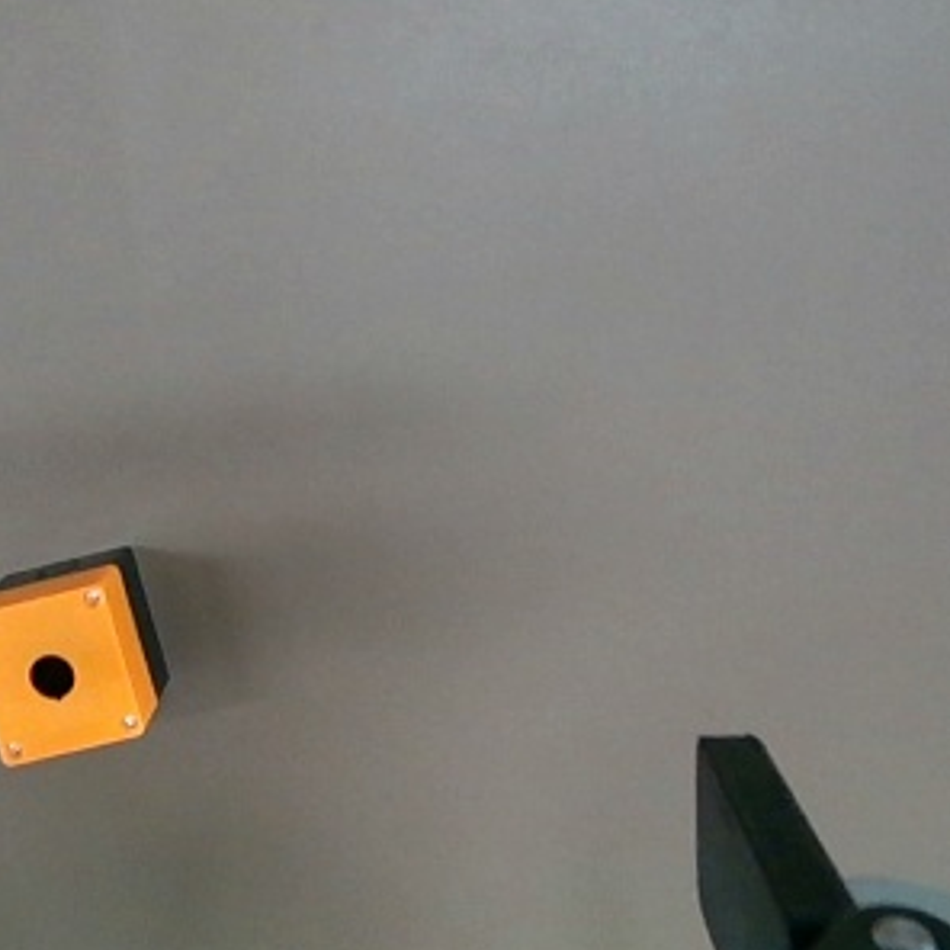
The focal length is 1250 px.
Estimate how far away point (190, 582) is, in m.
0.650
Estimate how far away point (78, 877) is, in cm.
67.0
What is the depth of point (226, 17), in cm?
61.6
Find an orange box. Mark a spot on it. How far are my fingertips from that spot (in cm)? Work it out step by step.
Where the fingertips would meet: at (333, 759), depth ~ 16.4 cm
Orange box: at (62, 640), depth ~ 58.8 cm
Ahead = object depth - fingertip depth = 58.8 - 16.4 = 42.4 cm
Right of the fingertips ~ -15.6 cm
Down from the fingertips ~ 9.8 cm
Distance = sqrt(ahead**2 + right**2 + down**2) = sqrt(42.4**2 + (-15.6)**2 + 9.8**2) = 46.2 cm
